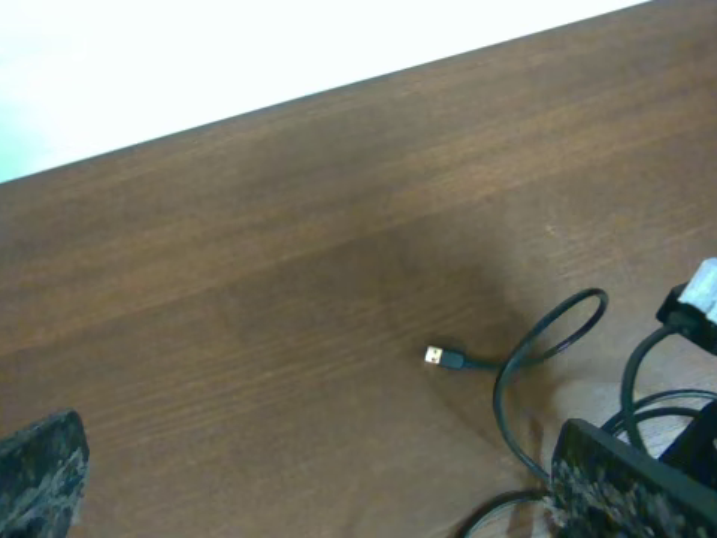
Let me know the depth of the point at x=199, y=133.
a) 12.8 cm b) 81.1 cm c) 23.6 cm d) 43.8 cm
d
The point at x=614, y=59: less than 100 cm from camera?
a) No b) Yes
b
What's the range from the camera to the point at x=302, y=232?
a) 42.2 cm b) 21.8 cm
a
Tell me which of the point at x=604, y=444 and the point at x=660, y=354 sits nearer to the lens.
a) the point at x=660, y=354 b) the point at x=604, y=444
b
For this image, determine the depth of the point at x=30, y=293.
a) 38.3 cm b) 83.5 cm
a
